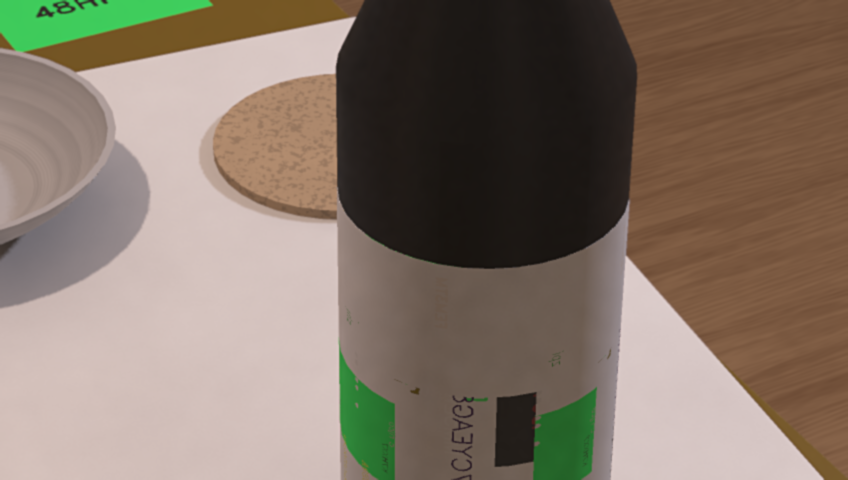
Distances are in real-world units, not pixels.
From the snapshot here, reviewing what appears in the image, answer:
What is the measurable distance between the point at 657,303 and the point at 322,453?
0.142m

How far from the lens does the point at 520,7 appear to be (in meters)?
0.574

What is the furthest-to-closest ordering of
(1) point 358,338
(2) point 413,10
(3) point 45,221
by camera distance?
(3) point 45,221, (1) point 358,338, (2) point 413,10

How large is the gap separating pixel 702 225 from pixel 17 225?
1.348 metres

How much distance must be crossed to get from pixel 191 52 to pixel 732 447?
320mm

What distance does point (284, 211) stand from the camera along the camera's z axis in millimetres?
892

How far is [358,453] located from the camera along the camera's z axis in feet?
2.150

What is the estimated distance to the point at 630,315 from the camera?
841mm

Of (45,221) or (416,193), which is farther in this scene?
(45,221)

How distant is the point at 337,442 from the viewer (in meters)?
0.781

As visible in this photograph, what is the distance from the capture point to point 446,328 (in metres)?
0.611

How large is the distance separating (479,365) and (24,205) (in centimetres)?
31.8

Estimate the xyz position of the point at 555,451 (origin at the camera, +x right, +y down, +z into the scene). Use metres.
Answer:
(0.035, 0.056, 0.639)

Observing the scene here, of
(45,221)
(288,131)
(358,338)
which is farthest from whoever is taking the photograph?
(288,131)

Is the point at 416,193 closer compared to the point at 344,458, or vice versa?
the point at 416,193

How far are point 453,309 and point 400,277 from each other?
0.61 inches

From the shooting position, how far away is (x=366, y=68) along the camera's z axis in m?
0.592

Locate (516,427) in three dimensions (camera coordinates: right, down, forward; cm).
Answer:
(2.4, 4.9, 62.9)

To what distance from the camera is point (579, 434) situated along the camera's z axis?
0.642 meters

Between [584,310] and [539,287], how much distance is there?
0.75 inches

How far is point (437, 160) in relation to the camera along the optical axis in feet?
1.917

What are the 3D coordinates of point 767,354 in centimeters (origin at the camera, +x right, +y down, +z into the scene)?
(27.9, 9.3, 197.2)
